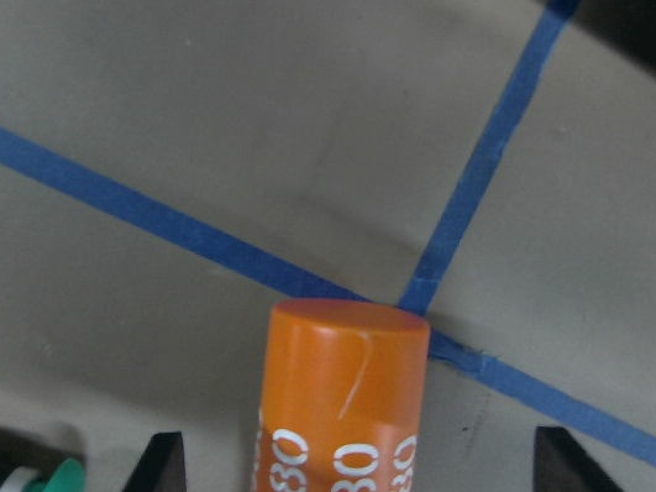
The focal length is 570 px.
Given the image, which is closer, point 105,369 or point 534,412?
point 105,369

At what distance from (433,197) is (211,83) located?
0.264 ft

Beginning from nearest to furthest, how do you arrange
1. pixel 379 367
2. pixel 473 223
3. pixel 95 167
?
pixel 379 367 → pixel 95 167 → pixel 473 223

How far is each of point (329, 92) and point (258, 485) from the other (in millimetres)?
120

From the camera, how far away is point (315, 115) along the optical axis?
0.602 ft

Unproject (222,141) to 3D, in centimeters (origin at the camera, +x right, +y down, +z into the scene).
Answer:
(-3.3, -3.3, 18.0)

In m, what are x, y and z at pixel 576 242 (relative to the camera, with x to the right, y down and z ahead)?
(0.086, -0.001, 0.201)

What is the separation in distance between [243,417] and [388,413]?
58mm

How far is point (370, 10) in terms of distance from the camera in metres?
0.184

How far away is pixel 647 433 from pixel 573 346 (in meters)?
0.044

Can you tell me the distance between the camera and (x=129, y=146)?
17.5 centimetres

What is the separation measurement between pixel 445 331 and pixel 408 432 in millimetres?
48

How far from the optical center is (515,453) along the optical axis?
0.667 ft

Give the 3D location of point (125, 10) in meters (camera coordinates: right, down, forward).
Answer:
(-0.062, -0.072, 0.172)

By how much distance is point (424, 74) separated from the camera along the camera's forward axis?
0.188 metres

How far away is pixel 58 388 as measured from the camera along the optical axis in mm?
178

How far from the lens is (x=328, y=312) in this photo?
164 millimetres

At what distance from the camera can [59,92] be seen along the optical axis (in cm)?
17.1

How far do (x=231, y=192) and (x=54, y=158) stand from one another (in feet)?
0.178

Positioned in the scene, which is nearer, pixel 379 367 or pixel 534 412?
pixel 379 367

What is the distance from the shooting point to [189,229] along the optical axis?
0.180 meters

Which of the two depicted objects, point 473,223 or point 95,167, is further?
point 473,223

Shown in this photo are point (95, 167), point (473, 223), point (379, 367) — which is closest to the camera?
point (379, 367)
